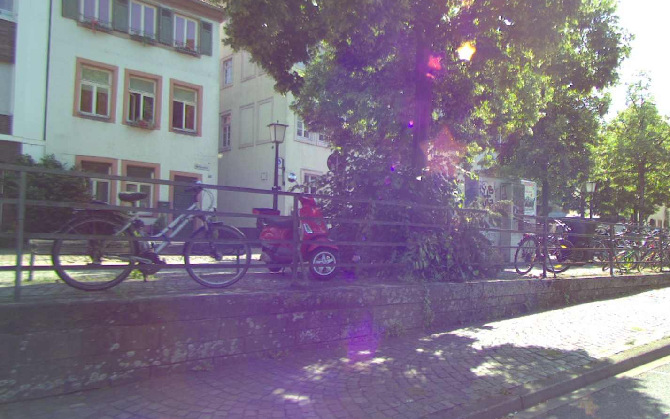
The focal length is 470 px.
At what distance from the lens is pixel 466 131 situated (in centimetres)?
1415

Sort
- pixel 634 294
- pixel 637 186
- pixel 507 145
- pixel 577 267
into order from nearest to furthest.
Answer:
pixel 634 294, pixel 577 267, pixel 507 145, pixel 637 186

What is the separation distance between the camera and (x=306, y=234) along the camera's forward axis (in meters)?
6.22

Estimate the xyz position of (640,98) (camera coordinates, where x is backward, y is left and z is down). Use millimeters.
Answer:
(-22416, -15374, -5387)

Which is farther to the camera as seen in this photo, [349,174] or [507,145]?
[507,145]

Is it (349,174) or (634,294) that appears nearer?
(349,174)

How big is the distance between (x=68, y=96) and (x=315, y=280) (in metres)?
14.4

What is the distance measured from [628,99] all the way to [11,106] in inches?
1042

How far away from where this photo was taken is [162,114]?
60.1ft

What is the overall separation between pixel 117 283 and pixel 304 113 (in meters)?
9.71

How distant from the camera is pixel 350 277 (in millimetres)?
6488

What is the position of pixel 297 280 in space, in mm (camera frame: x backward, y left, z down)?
(-6052, 470, 880)

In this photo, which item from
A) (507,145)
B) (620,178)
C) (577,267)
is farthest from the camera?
(620,178)

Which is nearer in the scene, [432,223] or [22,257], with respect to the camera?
[22,257]

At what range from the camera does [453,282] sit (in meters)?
6.31

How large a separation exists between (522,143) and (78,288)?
15.7 metres

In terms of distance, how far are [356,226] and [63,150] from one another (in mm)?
13361

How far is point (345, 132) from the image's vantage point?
51.0ft

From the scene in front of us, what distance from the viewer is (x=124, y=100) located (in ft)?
57.6

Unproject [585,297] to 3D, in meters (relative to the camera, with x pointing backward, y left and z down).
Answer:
(-8.03, -4.51, 1.52)

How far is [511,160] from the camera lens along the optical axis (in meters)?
19.1

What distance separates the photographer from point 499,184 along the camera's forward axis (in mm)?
11299

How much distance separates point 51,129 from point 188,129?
4.60 m
